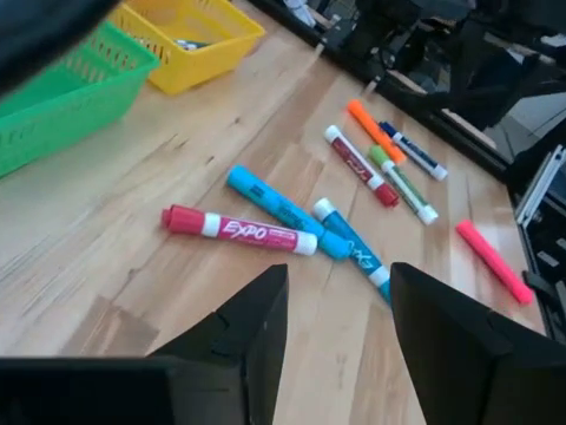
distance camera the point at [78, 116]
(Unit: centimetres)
25.9 centimetres
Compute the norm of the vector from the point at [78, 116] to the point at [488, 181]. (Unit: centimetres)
62.2 centimetres
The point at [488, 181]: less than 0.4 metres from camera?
no
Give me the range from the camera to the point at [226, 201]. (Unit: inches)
12.5 inches
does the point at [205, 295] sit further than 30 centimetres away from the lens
no
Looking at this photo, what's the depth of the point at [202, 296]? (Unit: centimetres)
25.2 centimetres
